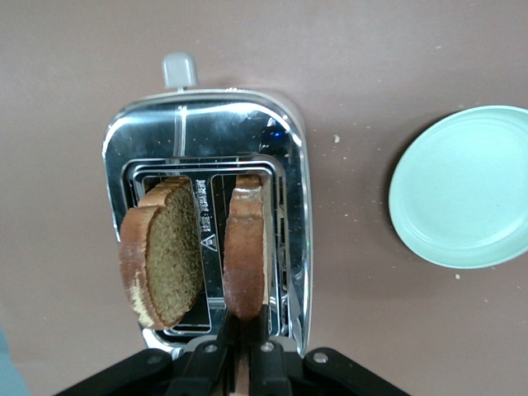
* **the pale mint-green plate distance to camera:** 39.0 centimetres
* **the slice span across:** 1.6 centimetres
